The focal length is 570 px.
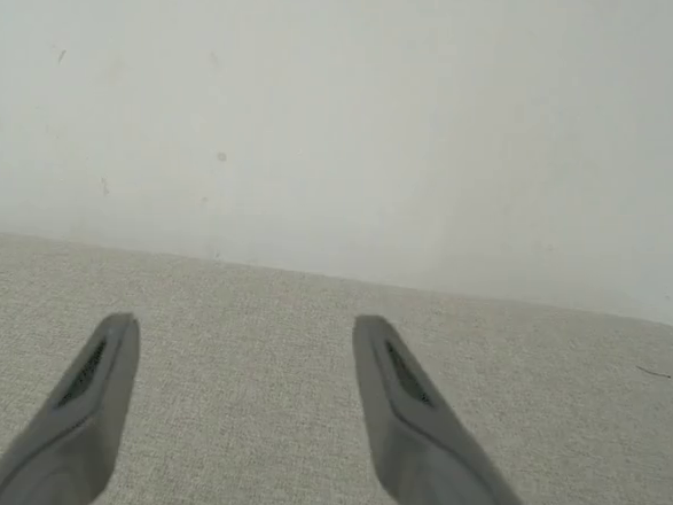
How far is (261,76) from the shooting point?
487 millimetres

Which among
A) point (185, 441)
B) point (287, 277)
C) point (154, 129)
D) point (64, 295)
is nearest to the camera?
point (185, 441)

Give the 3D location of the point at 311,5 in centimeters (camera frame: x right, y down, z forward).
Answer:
(-2.2, -19.8, 45.6)

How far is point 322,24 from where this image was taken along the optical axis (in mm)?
464

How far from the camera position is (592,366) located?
1.283ft

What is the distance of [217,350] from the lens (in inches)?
12.93

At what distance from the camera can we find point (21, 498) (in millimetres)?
64

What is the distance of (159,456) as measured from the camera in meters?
0.253

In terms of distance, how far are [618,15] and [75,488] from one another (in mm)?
497

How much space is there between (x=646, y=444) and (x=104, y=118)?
488 mm

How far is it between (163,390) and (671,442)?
11.01 inches

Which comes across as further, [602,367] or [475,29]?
[475,29]

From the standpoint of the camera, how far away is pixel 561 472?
0.296 metres

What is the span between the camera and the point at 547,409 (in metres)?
0.339

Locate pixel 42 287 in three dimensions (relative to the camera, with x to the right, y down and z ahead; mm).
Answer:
(-202, 24, 364)

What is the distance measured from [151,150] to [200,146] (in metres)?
0.050

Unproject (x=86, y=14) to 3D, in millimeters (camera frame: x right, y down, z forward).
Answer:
(-218, -209, 466)

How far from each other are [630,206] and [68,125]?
520 millimetres

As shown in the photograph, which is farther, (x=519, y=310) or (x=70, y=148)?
(x=70, y=148)

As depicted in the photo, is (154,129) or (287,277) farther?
(154,129)

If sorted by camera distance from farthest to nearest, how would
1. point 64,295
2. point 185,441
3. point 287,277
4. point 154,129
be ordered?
1. point 154,129
2. point 287,277
3. point 64,295
4. point 185,441

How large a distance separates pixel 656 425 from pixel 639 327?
5.50 inches

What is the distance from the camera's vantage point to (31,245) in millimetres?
430
